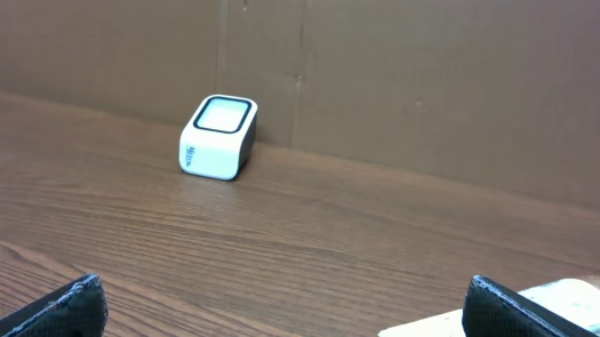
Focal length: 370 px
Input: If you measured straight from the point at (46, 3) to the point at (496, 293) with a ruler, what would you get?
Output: 88.7 centimetres
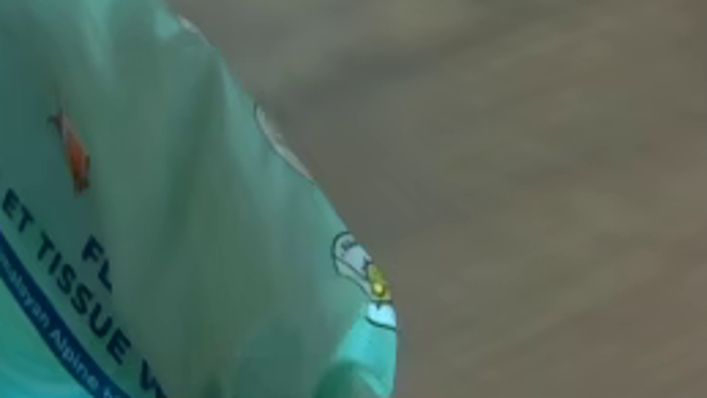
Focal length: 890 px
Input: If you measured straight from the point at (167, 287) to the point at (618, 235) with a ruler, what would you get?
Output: 25.1 centimetres
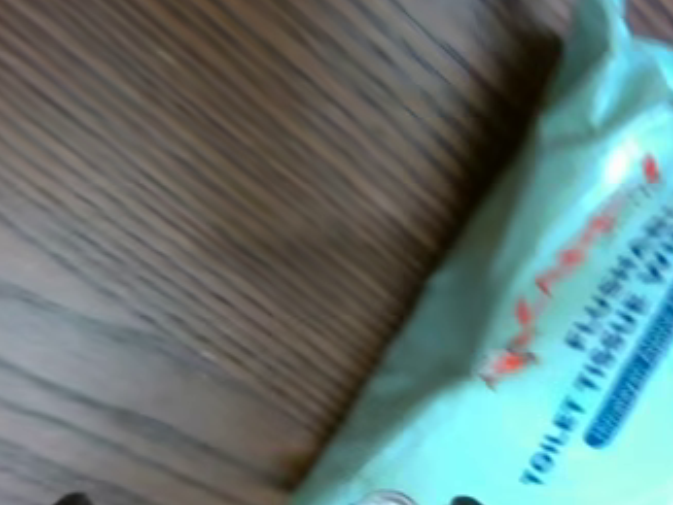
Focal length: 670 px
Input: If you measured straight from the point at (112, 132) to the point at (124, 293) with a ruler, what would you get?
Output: 3.2 centimetres
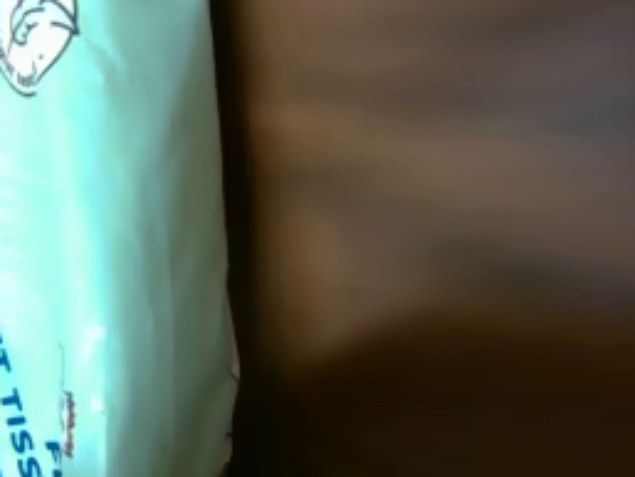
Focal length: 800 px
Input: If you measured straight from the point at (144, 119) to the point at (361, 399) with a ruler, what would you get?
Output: 4.4 centimetres
